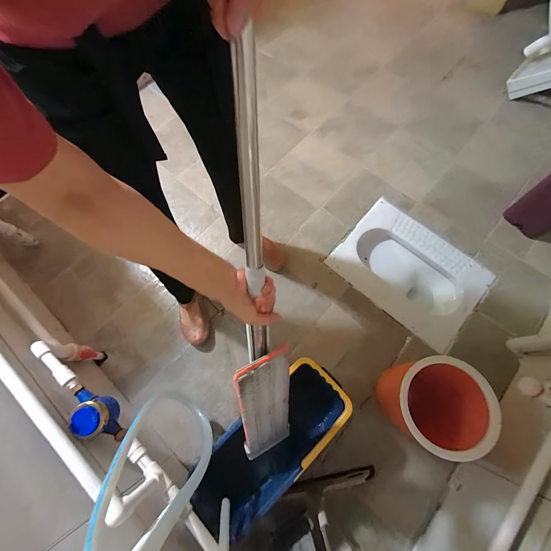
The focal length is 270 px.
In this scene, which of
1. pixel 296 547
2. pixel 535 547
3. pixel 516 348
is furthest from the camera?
pixel 516 348

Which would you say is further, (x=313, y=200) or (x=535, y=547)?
(x=313, y=200)

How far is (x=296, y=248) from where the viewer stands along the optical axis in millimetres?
1054

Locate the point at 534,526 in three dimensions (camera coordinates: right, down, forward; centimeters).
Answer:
(53.2, 51.5, 55.2)

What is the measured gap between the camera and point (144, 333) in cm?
96.0

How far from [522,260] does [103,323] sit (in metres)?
1.563

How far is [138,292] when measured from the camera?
102.1cm

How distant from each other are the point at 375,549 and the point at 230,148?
1.092m

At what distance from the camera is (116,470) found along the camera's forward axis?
0.467m

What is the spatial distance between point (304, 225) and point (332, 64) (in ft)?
4.230

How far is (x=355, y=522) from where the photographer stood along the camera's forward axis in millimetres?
748

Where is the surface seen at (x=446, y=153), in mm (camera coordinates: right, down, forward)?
(827, -588, 1300)

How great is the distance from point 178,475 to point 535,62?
207.9 centimetres

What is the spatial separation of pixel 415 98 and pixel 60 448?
1.916 m

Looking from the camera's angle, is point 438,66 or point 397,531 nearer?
point 397,531

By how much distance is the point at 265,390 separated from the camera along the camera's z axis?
567mm

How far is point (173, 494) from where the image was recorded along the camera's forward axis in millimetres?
606

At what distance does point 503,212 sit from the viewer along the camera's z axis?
1097 mm

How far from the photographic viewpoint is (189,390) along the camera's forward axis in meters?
0.920

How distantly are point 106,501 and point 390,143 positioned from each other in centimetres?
149.4

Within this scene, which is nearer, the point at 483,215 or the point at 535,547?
the point at 535,547

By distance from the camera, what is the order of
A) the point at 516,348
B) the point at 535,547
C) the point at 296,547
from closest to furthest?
the point at 535,547, the point at 296,547, the point at 516,348

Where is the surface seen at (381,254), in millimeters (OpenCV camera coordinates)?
(458, -91, 1159)
